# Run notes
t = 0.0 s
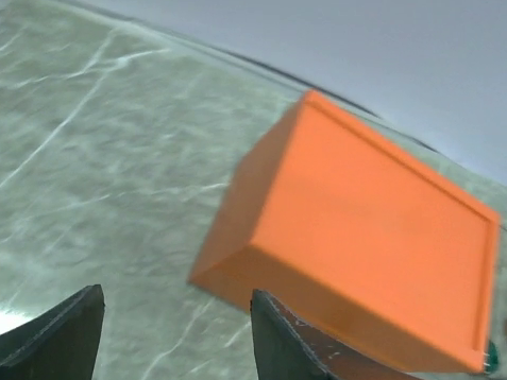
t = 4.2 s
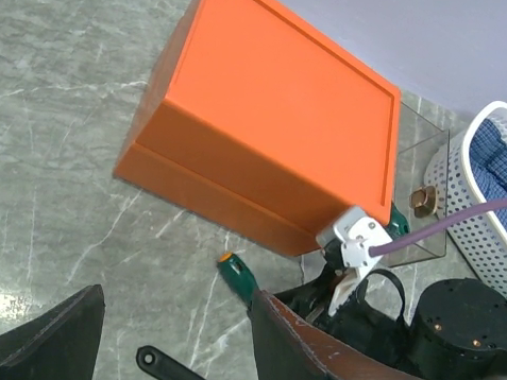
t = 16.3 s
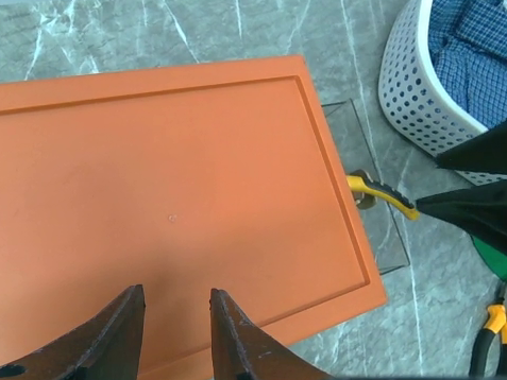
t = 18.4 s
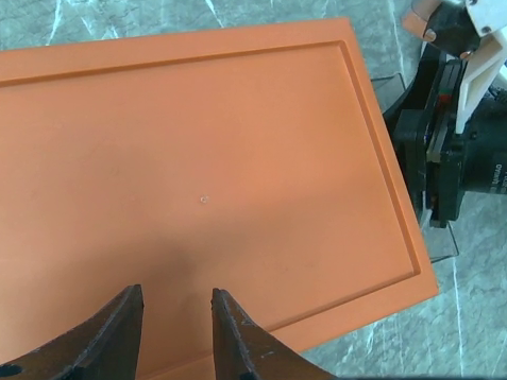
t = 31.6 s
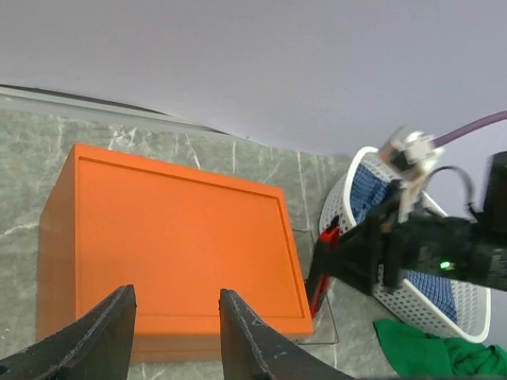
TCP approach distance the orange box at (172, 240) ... 6 inches.
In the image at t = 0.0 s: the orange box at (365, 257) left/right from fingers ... 6 inches right.
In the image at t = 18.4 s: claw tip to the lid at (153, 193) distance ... 2 inches.
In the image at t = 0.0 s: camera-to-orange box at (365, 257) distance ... 13 inches.
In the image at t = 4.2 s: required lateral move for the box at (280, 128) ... Right.
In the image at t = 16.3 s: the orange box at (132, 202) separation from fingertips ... 3 inches.
